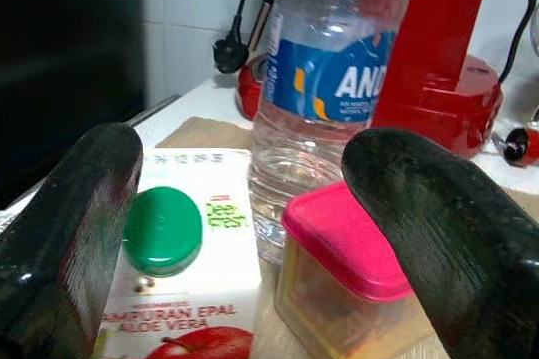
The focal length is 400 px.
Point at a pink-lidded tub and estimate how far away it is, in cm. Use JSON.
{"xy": [333, 290], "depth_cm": 16.5}
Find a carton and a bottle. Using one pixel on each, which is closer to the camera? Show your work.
Carton: at (163, 230), depth ≈ 12.8 cm
Bottle: at (331, 60), depth ≈ 17.5 cm
Depths: 12.8 < 17.5
Closer to the camera: carton
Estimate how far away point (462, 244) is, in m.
0.064
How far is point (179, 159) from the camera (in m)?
0.150
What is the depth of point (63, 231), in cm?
6.1
